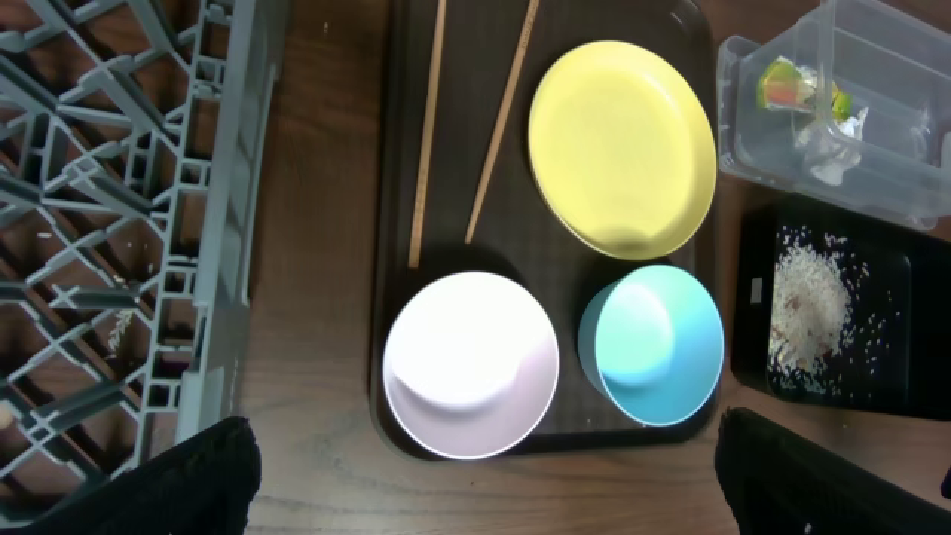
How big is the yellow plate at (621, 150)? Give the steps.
Actual size ≈ 18.3 cm
Edge pixels: (622, 43), (622, 257)
Size in pixels = 257 − 43 = 214 px
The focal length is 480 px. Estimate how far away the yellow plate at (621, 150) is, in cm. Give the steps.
Distance = focal length × actual size ÷ size in pixels = 480 × 18.3 ÷ 214 = 41.0 cm
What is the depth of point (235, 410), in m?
0.306
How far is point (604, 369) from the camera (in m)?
0.394
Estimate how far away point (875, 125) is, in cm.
52.8
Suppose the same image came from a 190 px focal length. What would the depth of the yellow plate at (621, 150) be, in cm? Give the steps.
Distance = focal length × actual size ÷ size in pixels = 190 × 18.3 ÷ 214 = 16.2 cm
